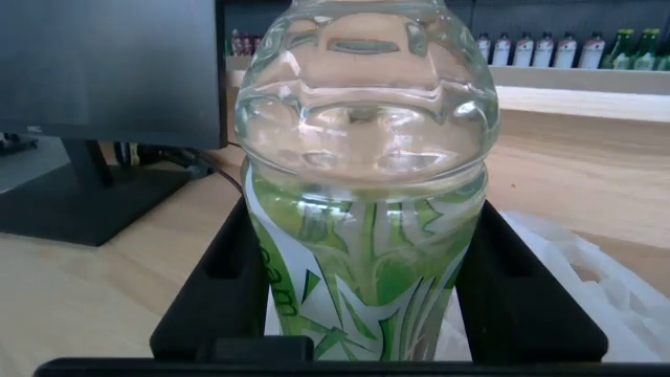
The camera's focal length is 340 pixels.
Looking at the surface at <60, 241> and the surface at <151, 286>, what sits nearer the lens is the surface at <151, 286>.
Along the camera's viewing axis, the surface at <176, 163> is 0.58 m out.
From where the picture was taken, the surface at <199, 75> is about 0.36 m away.
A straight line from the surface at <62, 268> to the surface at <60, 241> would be 0.06 m long.
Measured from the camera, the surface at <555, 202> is 0.40 m away.
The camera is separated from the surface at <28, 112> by 0.43 m.
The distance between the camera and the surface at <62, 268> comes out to 0.36 m.
